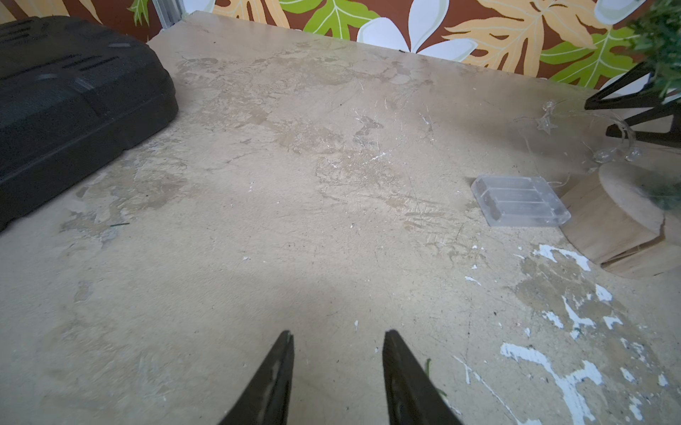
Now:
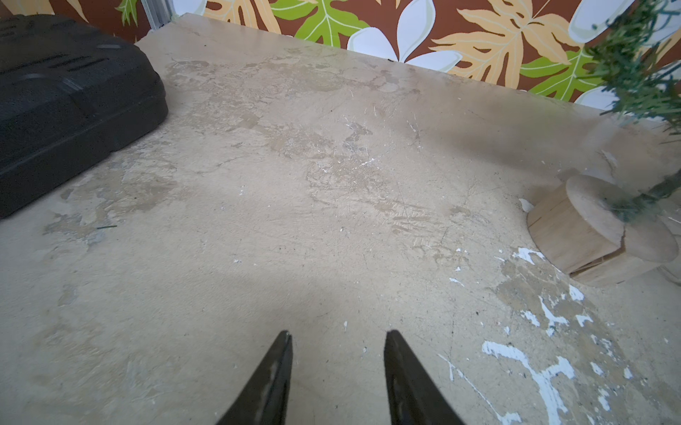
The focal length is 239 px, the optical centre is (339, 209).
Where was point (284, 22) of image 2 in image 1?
[293, 16]
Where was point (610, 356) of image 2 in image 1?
[643, 361]
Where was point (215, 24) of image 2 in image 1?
[224, 20]
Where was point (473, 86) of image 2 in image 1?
[489, 75]
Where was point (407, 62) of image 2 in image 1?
[419, 52]
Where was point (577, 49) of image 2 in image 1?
[604, 31]
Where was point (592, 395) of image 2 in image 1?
[622, 403]
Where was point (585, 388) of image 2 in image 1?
[615, 396]
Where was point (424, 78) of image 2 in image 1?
[437, 68]
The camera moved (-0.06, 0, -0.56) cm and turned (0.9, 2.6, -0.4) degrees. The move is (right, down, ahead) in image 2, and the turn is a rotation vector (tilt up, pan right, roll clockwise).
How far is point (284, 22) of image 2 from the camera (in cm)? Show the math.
Match in image 1: (293, 16)
Lens distortion: small, but non-square pixels can throw off triangulation
Depth by eye ≈ 46.5 cm
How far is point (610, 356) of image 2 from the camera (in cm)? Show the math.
Match in image 1: (643, 361)
Lens distortion: small, but non-square pixels can throw off triangulation
Depth by eye ≈ 19.2 cm
